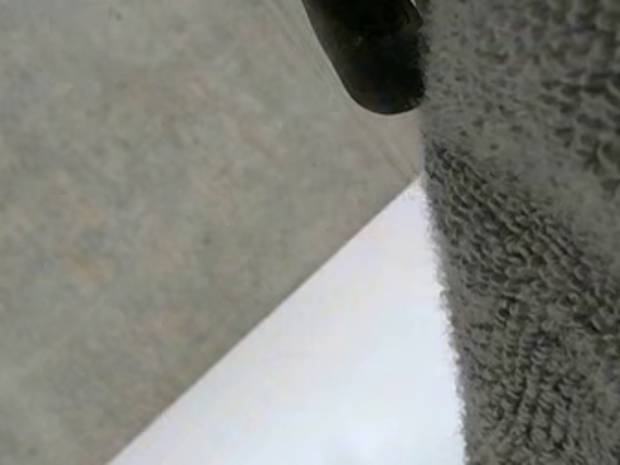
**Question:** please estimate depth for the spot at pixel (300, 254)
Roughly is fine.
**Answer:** 76cm.

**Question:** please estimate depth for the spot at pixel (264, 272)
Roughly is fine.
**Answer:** 75cm.

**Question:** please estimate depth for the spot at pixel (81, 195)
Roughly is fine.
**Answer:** 69cm.

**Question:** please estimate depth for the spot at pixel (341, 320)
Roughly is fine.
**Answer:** 63cm.

